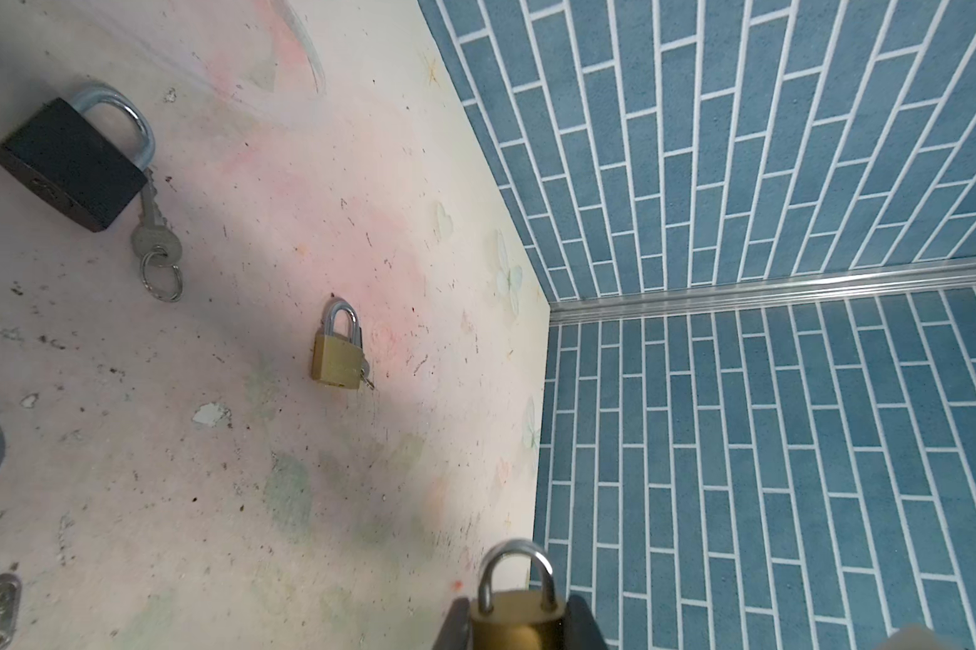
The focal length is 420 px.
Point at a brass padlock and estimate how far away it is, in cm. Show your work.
Position in the image: (520, 617)
Opposite edges: (471, 622), (562, 622)
Size in the image = 562 - 471 = 91 px
Physical size ~ 1.8 cm
Distance from the camera = focal length * physical size / size in the image = 420 * 1.8 / 91 = 8.3 cm
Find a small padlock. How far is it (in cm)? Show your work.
Position in the image: (340, 366)
Opposite edges: (337, 386), (348, 303)
Size in the image = sqrt((348 - 337)**2 + (386 - 303)**2) = 84 px
Physical size ~ 5.7 cm
Distance from the camera = focal length * physical size / size in the image = 420 * 5.7 / 84 = 28.5 cm
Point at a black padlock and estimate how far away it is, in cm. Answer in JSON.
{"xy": [57, 153], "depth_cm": 14.7}
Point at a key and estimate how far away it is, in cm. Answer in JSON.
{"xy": [153, 234], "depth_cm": 18.2}
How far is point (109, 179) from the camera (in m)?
0.161
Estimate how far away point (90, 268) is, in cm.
16.3
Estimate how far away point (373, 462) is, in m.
0.313
